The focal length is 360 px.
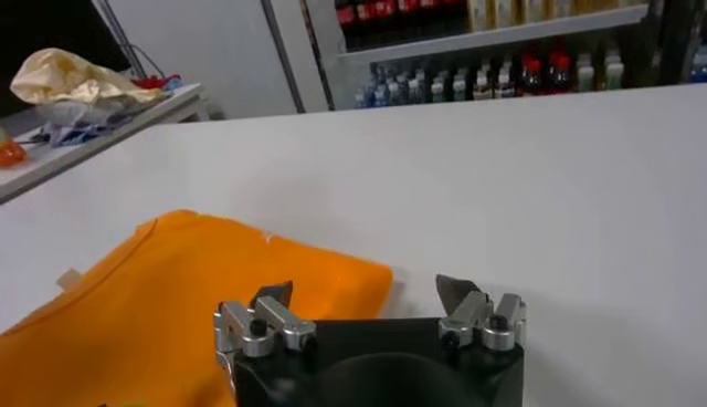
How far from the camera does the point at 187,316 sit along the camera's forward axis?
282 millimetres

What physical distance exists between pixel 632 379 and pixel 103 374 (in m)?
0.324

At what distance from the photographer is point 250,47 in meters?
2.082

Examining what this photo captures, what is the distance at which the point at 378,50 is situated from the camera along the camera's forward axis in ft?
3.918

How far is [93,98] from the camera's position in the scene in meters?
0.901

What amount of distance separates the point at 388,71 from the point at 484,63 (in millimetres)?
380

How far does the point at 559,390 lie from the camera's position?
0.177m

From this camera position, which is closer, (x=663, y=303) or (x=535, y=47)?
(x=663, y=303)

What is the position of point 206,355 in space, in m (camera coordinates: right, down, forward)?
(-0.104, 0.103, 0.248)

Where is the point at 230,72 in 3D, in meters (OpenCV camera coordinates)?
(-0.796, -0.828, 2.252)

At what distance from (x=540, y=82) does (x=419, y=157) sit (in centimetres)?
88.8

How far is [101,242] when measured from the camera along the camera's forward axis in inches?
16.80

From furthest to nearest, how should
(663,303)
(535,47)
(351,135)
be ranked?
1. (535,47)
2. (351,135)
3. (663,303)

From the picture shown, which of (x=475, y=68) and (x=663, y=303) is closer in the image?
(x=663, y=303)

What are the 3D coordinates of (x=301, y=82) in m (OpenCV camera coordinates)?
(-0.326, -0.706, 2.082)

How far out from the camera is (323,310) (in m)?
0.254

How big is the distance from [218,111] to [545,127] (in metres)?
2.468

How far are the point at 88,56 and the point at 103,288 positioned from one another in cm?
117.5

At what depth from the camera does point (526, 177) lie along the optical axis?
1.062 ft

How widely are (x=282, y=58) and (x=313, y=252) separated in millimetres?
1963

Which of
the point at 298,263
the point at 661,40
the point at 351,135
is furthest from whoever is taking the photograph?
the point at 661,40

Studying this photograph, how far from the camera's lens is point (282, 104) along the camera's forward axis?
2226 mm
